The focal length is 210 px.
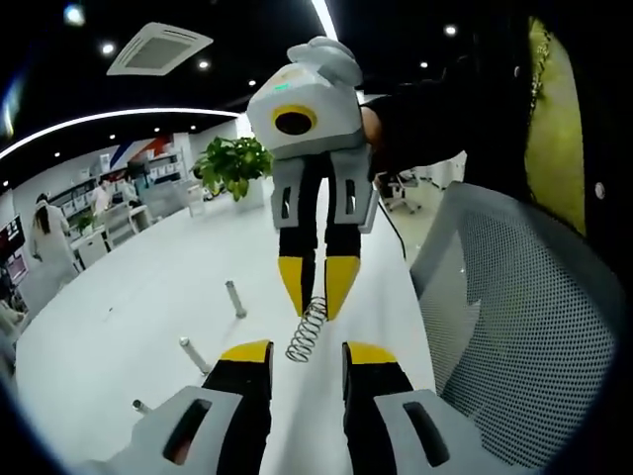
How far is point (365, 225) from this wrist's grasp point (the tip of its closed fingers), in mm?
83

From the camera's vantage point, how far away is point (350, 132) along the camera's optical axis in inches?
4.86

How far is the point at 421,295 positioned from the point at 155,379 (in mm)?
412

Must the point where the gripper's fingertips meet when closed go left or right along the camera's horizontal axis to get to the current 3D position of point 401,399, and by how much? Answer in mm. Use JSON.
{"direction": "right", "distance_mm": 26}

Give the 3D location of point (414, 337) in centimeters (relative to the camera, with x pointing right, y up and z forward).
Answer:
(12.1, -10.7, 20.6)

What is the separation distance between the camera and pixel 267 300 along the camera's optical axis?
30.8 cm

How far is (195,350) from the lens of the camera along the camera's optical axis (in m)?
0.176

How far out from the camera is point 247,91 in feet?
13.278

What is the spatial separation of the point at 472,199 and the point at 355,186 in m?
0.202

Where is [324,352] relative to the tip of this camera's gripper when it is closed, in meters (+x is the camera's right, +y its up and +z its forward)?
(0.012, -0.059, 0.095)

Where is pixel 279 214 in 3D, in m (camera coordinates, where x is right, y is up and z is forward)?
(-0.025, 0.025, 0.161)

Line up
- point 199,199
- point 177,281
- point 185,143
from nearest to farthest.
point 177,281 < point 199,199 < point 185,143

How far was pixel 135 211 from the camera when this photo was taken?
2194 mm

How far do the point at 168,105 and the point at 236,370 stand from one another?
5333mm

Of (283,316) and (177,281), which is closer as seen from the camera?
(283,316)

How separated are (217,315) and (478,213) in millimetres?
396

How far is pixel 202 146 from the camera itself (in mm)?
5496

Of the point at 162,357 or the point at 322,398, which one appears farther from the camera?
the point at 162,357

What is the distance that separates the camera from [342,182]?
0.475 ft

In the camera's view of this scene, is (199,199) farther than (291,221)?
Yes

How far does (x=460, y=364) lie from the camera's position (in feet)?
0.524

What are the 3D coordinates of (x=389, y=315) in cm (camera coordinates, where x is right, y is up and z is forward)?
(10.1, -8.9, 24.7)

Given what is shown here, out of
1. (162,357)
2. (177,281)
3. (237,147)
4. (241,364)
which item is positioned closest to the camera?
(241,364)

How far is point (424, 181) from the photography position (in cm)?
465.2

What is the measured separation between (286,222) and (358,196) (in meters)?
0.057

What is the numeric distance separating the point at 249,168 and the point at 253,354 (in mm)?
757

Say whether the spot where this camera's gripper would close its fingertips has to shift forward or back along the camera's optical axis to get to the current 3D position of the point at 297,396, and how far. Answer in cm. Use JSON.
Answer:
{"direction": "forward", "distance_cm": 4.9}
